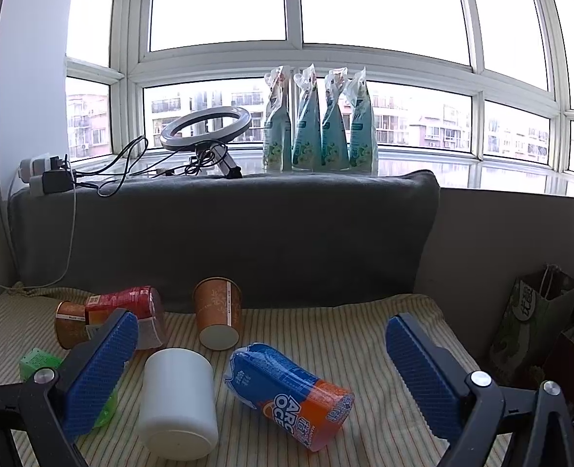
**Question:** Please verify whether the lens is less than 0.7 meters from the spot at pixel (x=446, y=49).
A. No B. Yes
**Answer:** A

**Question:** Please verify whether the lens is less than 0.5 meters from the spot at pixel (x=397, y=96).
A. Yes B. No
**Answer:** B

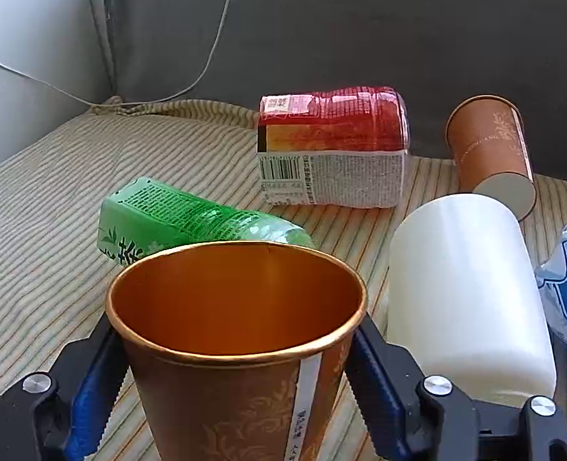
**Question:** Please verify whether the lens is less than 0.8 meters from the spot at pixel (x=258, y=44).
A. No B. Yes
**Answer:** B

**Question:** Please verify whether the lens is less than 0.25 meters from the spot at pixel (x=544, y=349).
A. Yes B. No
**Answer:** A

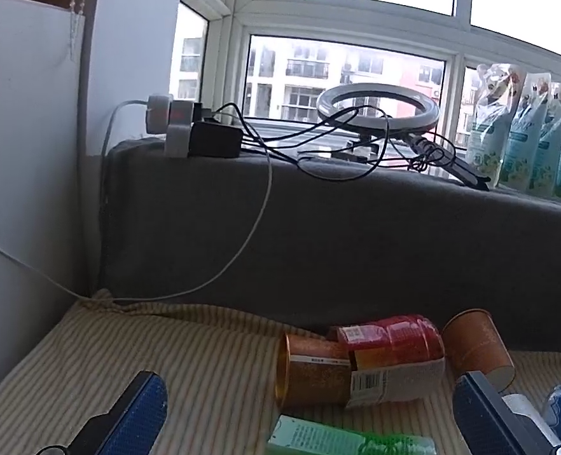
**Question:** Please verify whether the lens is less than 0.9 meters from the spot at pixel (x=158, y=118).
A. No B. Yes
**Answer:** B

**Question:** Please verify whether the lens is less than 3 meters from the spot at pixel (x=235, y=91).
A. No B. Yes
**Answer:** B

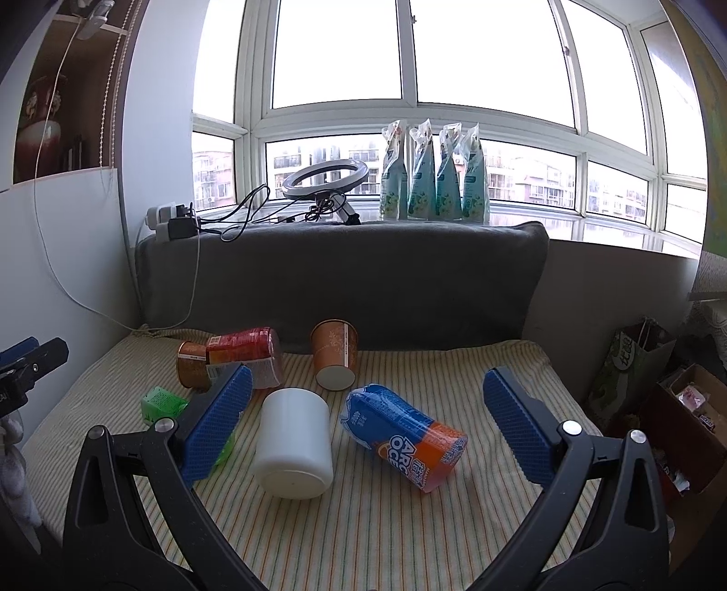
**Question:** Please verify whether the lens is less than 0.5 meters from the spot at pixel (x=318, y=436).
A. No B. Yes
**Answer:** B

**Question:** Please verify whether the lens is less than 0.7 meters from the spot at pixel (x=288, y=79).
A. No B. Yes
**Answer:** A

